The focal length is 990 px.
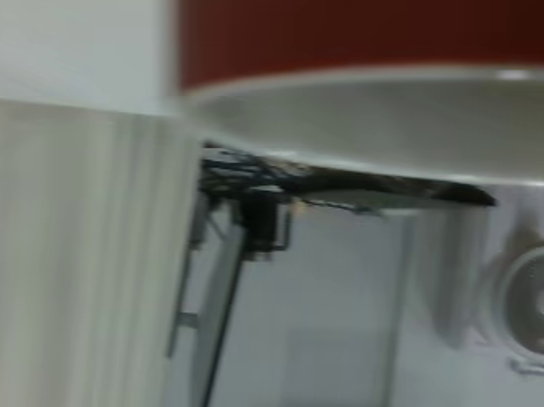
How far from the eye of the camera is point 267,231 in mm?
2159

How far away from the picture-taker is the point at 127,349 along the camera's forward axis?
76.0 centimetres

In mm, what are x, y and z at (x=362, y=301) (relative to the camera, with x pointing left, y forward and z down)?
(-266, 2936, 291)

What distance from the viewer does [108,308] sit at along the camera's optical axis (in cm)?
74.3

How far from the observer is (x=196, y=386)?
159.4 centimetres

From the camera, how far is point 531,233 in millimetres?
2788

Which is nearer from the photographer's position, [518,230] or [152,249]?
[152,249]

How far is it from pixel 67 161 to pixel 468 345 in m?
2.352

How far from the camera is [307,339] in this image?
9.643 ft

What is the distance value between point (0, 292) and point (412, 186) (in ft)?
3.183

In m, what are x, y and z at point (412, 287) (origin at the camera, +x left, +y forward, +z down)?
(-0.410, 2.932, 0.247)

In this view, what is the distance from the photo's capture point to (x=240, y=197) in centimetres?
206.1

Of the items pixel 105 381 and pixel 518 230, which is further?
pixel 518 230

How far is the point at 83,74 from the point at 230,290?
3.192 ft

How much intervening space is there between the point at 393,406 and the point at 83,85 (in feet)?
7.986

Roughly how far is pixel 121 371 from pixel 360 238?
7.269ft

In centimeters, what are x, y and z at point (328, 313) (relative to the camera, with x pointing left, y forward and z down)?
(-16.7, 293.9, 32.6)

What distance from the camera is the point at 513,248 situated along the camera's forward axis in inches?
108.65

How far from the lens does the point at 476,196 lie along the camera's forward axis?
166.7 centimetres

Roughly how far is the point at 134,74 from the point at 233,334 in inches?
94.38
